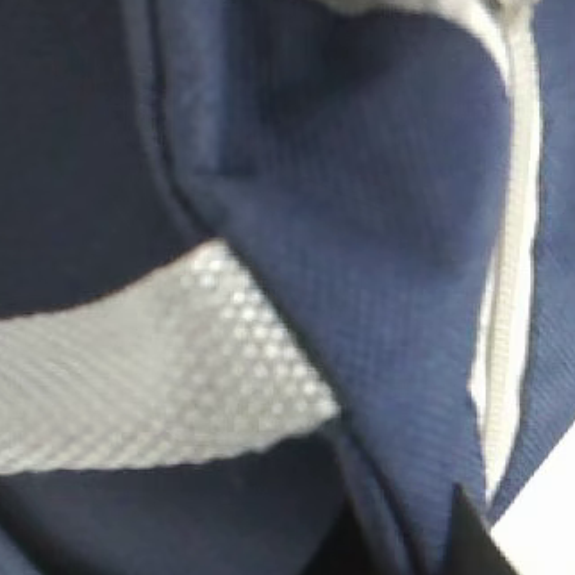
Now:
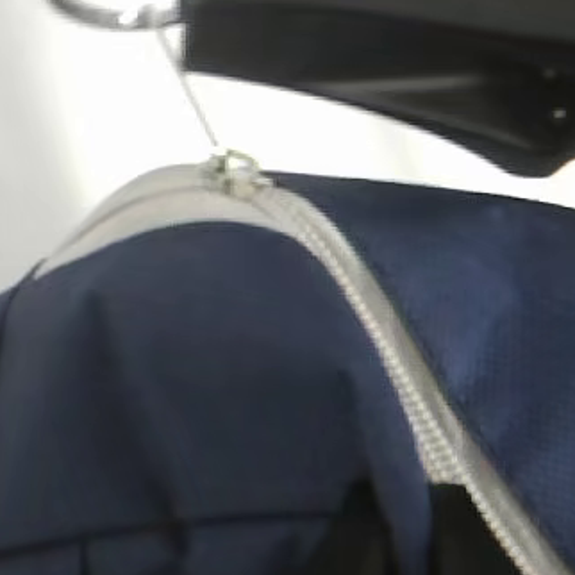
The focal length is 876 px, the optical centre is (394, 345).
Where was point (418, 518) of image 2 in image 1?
on the gripper
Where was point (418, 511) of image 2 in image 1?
on the gripper
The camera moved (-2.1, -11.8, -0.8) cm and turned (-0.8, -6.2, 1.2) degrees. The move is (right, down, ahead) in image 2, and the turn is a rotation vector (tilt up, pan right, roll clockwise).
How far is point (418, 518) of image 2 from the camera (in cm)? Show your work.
Match in image 1: it moves with the camera, so can't triangulate
Estimated depth ~ 10.5 cm
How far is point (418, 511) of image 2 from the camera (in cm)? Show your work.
Match in image 1: it moves with the camera, so can't triangulate
Estimated depth ~ 10.6 cm
